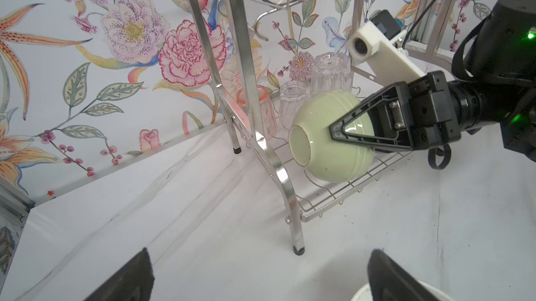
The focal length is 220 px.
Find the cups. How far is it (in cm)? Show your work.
Location: (328, 71)
Opposite edges: (311, 75), (351, 70)
Size in the image = √((351 - 311)² + (75 - 70)²) = 40 px
Real size ≈ 7.0 cm
Distance from the camera = focal length · real size / size in the image = 220 · 7.0 / 40 = 38.5 cm
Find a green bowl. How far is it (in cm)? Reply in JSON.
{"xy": [320, 157], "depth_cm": 25.5}
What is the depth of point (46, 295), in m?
0.318
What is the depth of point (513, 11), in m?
0.191
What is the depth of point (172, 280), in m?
0.310
